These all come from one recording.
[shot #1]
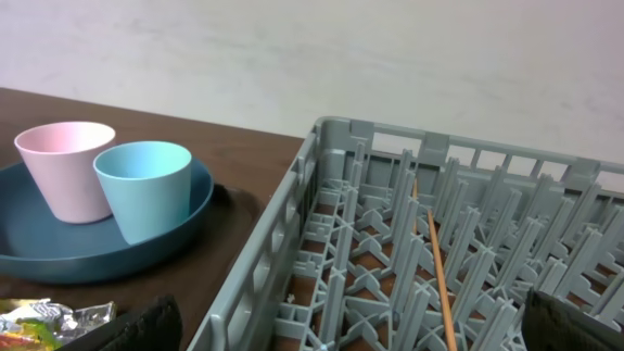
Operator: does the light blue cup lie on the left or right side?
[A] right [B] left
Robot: [B]
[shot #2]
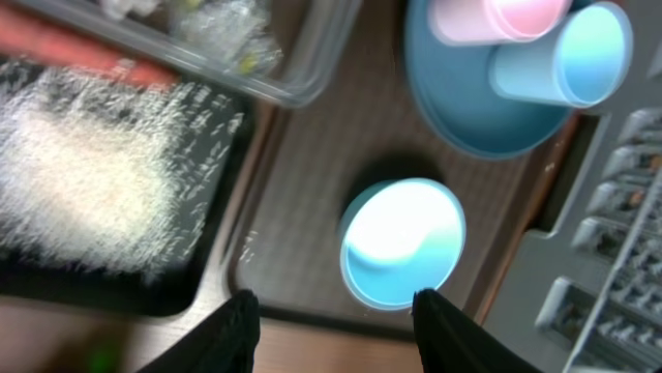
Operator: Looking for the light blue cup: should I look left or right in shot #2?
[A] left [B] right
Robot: [B]
